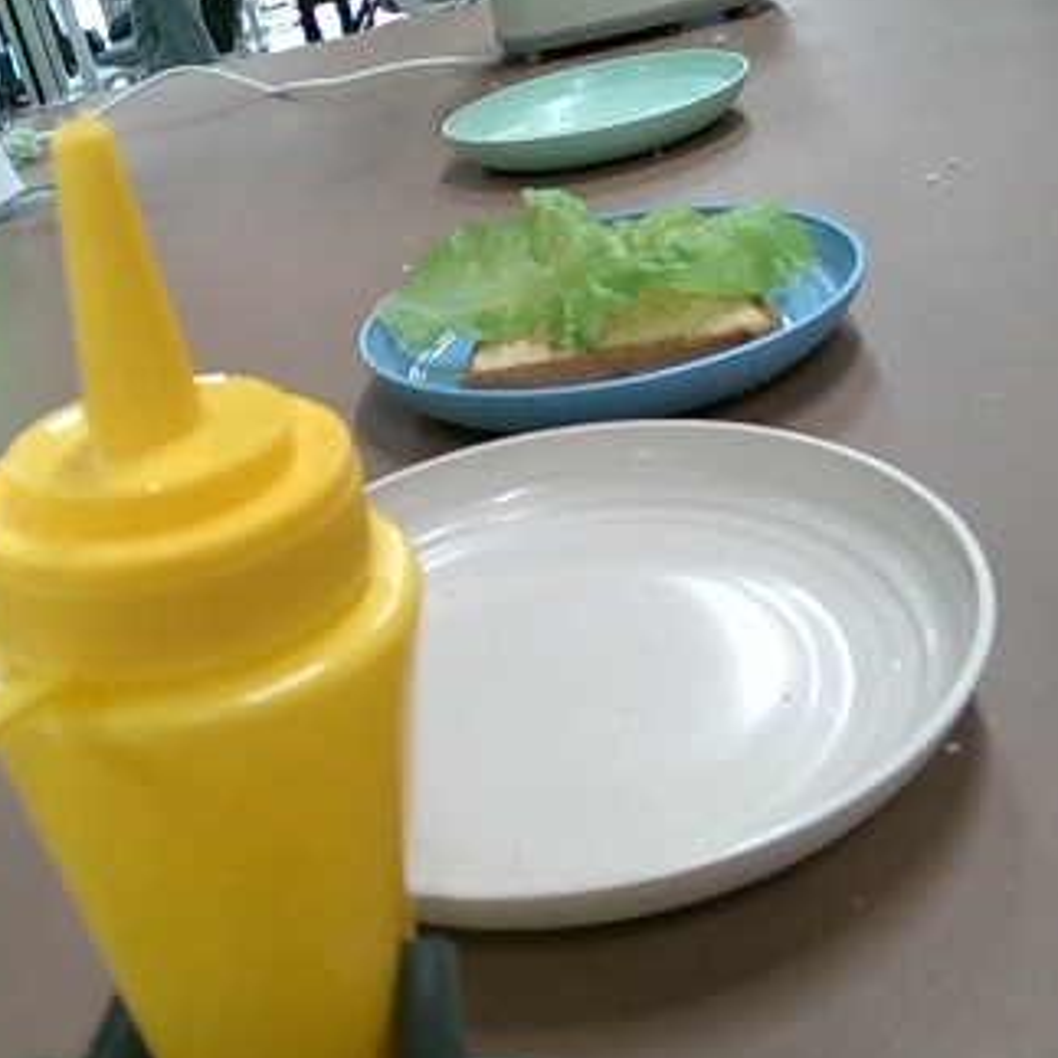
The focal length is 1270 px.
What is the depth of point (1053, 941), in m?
0.225
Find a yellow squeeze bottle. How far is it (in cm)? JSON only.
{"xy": [191, 574], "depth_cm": 9.7}
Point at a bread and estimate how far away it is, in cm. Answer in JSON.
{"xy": [663, 335], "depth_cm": 45.9}
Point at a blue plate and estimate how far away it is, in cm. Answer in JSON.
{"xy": [817, 319], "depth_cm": 43.1}
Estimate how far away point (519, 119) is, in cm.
87.1
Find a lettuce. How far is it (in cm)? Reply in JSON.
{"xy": [548, 273], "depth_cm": 50.3}
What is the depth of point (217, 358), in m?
0.610
